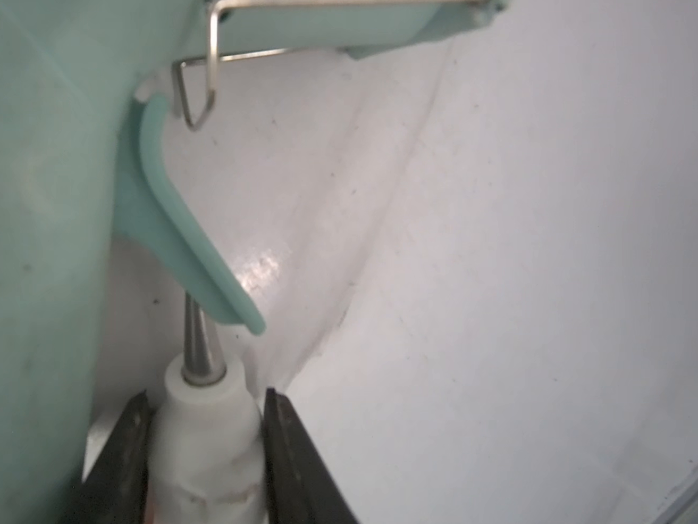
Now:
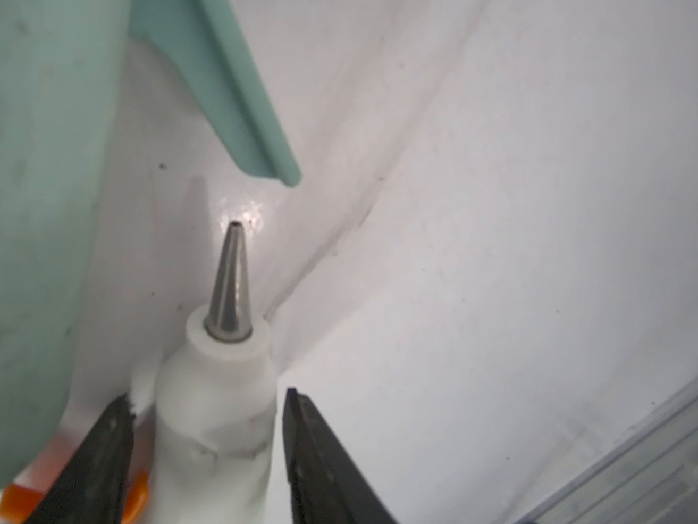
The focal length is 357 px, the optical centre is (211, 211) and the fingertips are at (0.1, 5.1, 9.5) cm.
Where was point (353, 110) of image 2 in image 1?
[316, 233]
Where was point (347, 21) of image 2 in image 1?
[300, 166]
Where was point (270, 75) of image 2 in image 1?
[240, 218]
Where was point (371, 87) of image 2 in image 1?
[329, 212]
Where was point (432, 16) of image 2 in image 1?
[374, 150]
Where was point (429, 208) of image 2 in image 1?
[401, 302]
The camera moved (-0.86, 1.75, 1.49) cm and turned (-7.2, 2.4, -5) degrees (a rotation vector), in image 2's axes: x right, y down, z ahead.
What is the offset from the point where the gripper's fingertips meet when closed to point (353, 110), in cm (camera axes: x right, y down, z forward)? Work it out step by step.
Same point in image 1: (316, 233)
Lens distortion: small, but non-square pixels can throw off triangulation
Estimated depth ≈ 8.3 cm
Right of the camera = (x - centre x) × depth / focal length = (353 - 211) × 8.3 / 357 = 3.3 cm
Down from the camera = (y - centre y) × depth / focal length = (110 - 211) × 8.3 / 357 = -2.3 cm
Offset = (right, down, depth) - fingertips = (3.3, -2.3, 8.3) - (0.1, 5.1, 9.5) = (3.2, -7.4, -1.2) cm
Between the fingers? no
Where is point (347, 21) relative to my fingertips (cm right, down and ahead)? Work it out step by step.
Same point in image 1: (300, 166)
Lens distortion: small
Corrected for the turn = (300, 166) rotated by (7.2, -2.4, 5) degrees = (292, 128)
Disparity in y = 128 - 21 = 107 px
Pixels from centre = 128 - 211 = -83 px
Depth = (focal length × move down - pixels from centre × move ahead) / disparity = (357 × 1.75 - (-83) × 1.49) / 107 = (624.75 - (-123.67)) / 107 = 748.42 / 107 = 7.0 cm
Right of the camera ≈ 2.7 cm
Down from the camera ≈ -3.5 cm
Offset = (right, down, depth) - fingertips = (2.7, -3.5, 7.0) - (0.1, 5.1, 9.5) = (2.6, -8.6, -2.5) cm
Between the fingers? no
